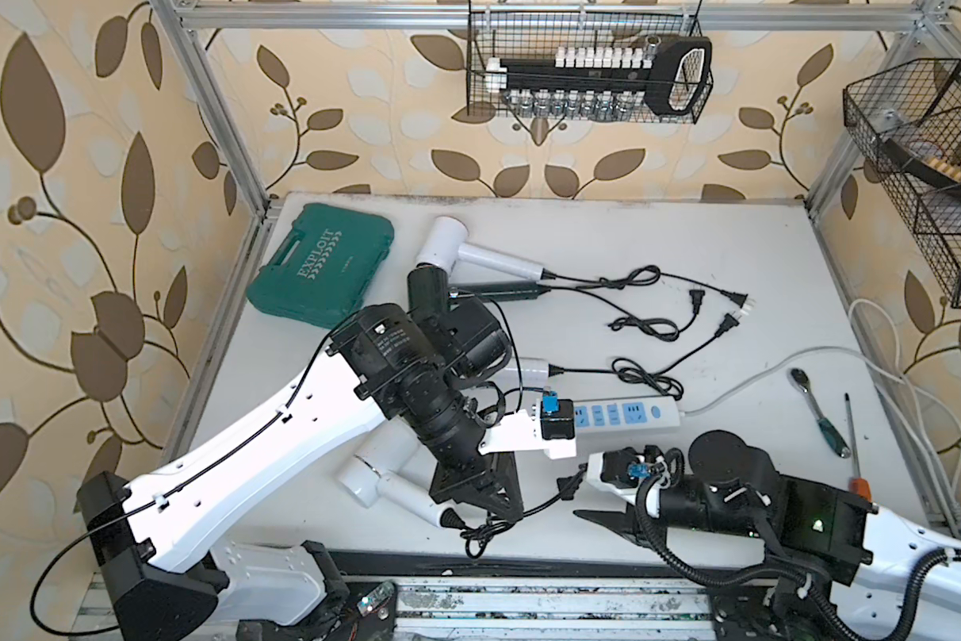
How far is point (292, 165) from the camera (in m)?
1.205
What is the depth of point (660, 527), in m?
0.633
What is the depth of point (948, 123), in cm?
85.5
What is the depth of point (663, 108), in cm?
89.9
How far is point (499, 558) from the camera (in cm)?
81.0
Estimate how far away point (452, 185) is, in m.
1.231
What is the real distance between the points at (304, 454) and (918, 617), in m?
0.520
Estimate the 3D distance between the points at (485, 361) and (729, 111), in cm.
78.8
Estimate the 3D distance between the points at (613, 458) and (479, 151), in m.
0.739
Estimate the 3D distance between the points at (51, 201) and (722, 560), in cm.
97.8
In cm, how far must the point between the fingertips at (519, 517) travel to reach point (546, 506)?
3.0
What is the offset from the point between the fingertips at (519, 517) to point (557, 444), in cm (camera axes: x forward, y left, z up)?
-5.3, -3.3, 9.1
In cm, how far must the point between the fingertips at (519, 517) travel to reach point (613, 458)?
11.3
